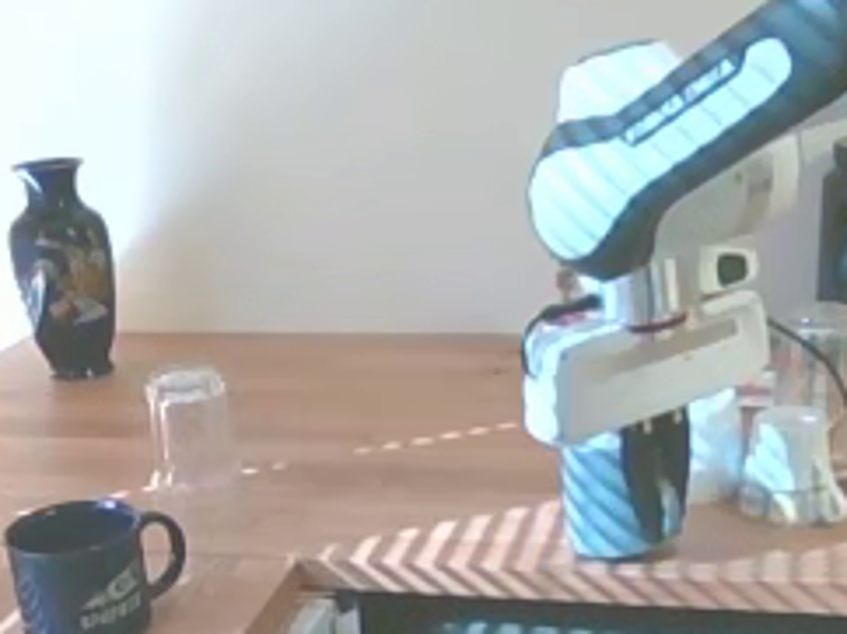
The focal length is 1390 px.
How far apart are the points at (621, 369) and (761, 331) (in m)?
0.124
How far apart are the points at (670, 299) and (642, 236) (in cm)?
15.2
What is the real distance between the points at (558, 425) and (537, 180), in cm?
19.0
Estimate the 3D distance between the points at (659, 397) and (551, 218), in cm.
21.4
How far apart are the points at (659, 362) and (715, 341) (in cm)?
5.1
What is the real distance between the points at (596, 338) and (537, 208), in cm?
14.6
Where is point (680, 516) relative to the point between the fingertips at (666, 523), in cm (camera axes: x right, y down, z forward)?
0.8, -0.5, -1.0
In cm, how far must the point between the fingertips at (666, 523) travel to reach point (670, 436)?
7.2
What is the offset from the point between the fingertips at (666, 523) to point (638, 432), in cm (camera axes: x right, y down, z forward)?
-3.0, -6.6, -4.5
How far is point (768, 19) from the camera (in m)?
0.694
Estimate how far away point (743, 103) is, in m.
0.717
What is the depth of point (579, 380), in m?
0.970
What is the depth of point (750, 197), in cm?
85.3
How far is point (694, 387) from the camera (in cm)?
101.4
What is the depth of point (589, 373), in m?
0.973
